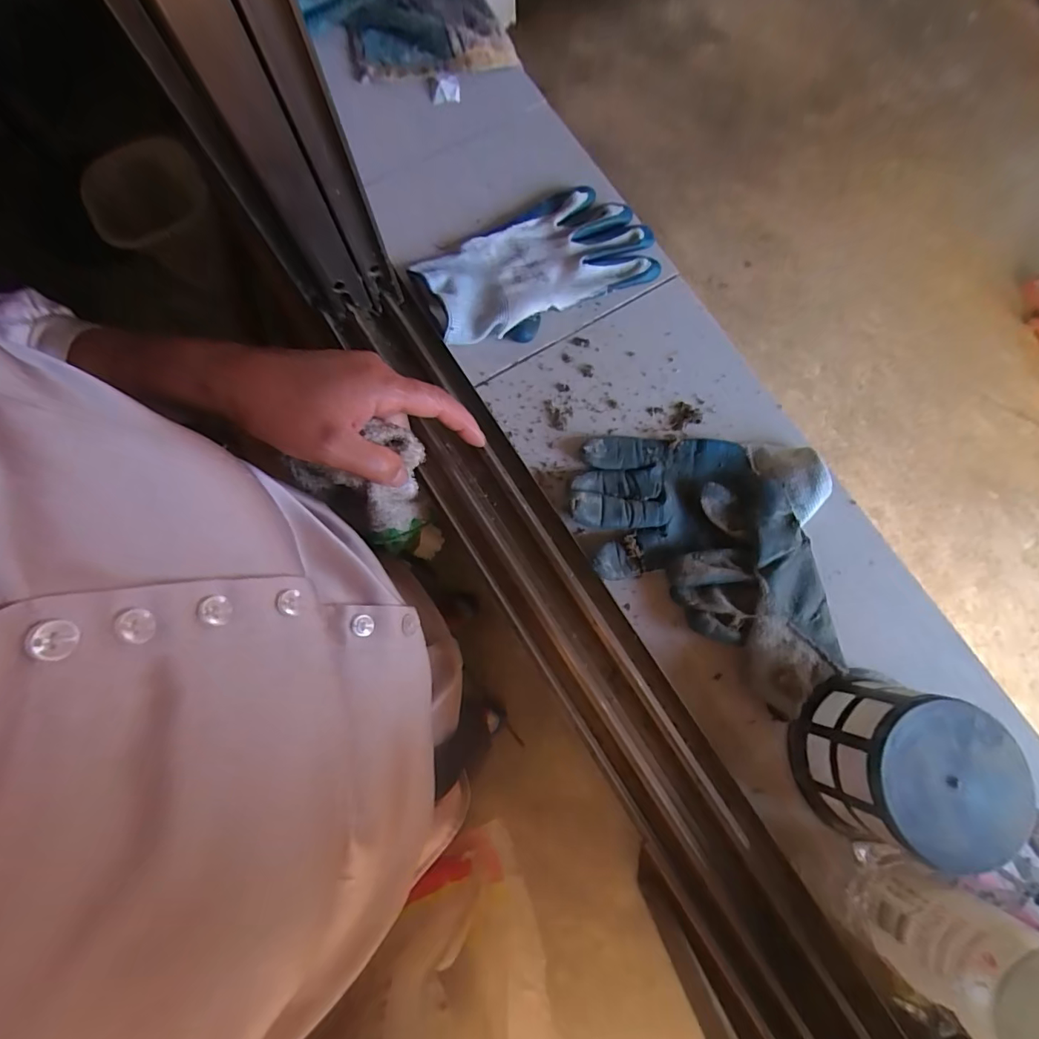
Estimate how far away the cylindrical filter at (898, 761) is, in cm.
31.0
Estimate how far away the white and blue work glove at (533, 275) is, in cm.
39.5
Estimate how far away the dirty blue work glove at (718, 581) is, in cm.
35.7
